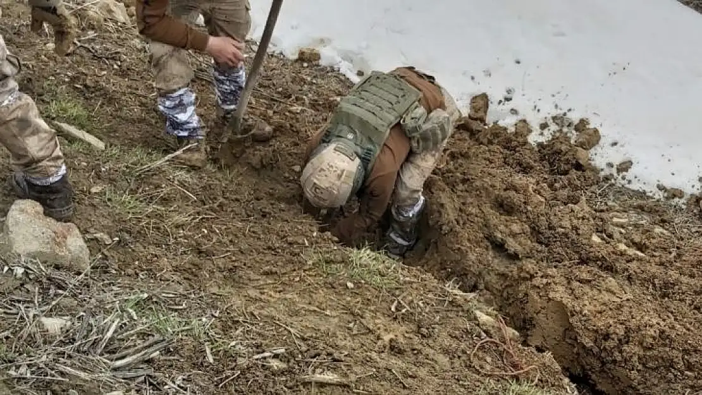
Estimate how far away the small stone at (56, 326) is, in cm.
257.8
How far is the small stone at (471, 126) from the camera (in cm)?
500.4
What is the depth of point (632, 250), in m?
4.209
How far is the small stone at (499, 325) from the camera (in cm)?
341.4
